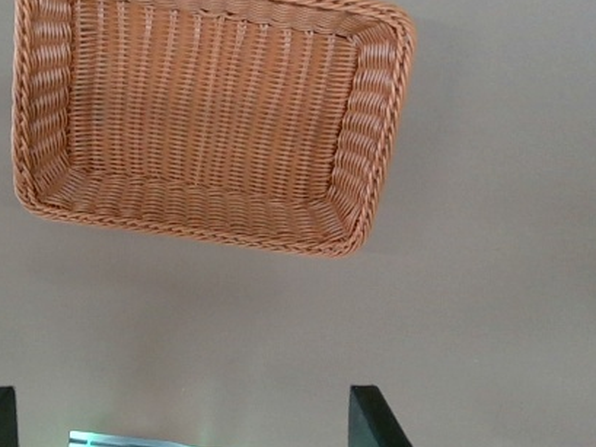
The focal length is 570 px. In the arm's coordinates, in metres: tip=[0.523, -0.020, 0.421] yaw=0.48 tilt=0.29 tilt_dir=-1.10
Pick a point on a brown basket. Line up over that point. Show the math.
Brown basket: pixel (204, 105)
Going straight down, the gripper lands at: (208, 90)
Error right in the image ≈ -0.004 m
Error up in the image ≈ -0.015 m
Image right, in the arm's axes = (cos(yaw), sin(yaw)) = (cos(0.48), sin(0.48)) = (0.887, 0.462)
Image up, in the arm's axes = (-sin(yaw), cos(yaw)) = (-0.462, 0.887)
Move = error right · image right + error up · image up = -0.004 · (0.887, 0.462) + (-0.015) · (-0.462, 0.887) = (0.003, -0.015) m
Goal = tip + move = (0.523, -0.020) + (0.003, -0.015) = (0.526, -0.035) m
Length of the move = √(0.003² + (-0.015)²) = 0.015 m
Lined up to begin with (within 0.02 m)? 0.015 < 0.02, so yes
